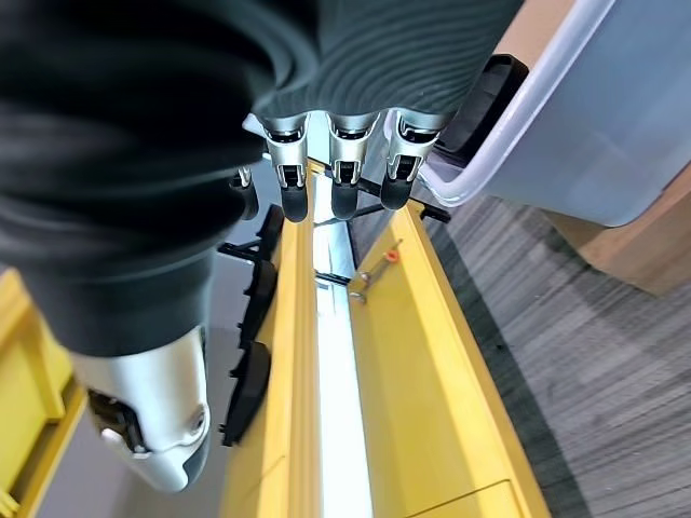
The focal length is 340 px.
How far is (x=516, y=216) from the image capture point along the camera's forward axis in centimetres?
81.0

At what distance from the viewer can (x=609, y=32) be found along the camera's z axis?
9.96 inches

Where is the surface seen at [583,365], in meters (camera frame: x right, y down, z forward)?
(0.454, 0.160, 0.610)

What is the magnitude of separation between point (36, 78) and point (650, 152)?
0.49m

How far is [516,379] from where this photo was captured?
0.74 m

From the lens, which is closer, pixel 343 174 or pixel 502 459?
pixel 343 174

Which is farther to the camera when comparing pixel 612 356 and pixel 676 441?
pixel 612 356

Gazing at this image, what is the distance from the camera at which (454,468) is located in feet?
2.00

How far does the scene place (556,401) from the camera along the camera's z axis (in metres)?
0.65

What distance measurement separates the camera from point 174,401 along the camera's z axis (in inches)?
2.73

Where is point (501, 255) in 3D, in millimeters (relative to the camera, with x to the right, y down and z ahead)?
(422, -50, 836)

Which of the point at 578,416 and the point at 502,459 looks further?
the point at 578,416

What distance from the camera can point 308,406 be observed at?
1.380 feet

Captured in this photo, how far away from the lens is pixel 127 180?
48mm

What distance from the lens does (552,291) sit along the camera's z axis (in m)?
0.69

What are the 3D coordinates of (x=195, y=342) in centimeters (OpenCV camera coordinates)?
(-2.7, 1.3, 6.8)

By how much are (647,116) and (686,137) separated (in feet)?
0.23

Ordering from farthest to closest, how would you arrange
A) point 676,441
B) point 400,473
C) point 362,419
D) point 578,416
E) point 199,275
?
1. point 362,419
2. point 400,473
3. point 578,416
4. point 676,441
5. point 199,275

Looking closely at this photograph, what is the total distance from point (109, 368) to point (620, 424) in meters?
0.73

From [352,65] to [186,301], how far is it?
0.190ft

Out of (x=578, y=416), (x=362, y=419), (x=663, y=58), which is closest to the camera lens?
(x=663, y=58)

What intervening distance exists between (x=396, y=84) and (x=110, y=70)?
0.192ft
